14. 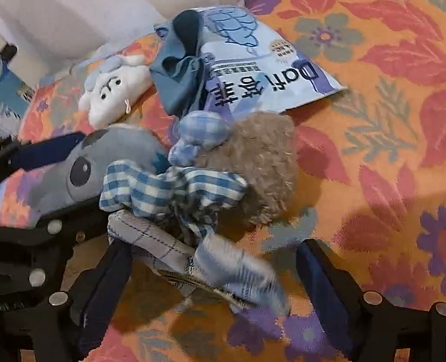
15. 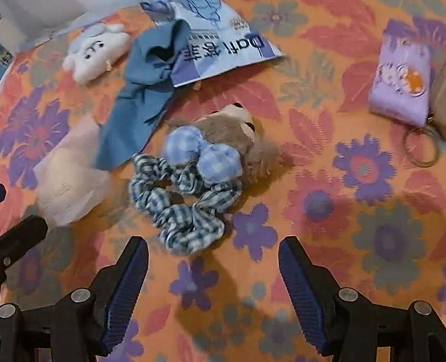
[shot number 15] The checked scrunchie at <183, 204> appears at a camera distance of 16.3 cm.
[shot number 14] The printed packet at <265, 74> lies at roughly 14.8 cm from the camera.
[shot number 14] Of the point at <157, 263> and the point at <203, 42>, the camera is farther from the point at <203, 42>.
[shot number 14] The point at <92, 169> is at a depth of 13.3 cm.
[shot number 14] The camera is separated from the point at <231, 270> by 9.4 cm.
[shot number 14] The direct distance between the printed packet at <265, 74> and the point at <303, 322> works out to 13.4 cm.
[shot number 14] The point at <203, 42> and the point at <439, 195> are 15.3 cm apart.
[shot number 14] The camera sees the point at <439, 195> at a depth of 10.0 cm.
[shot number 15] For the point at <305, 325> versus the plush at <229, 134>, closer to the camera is the point at <305, 325>.
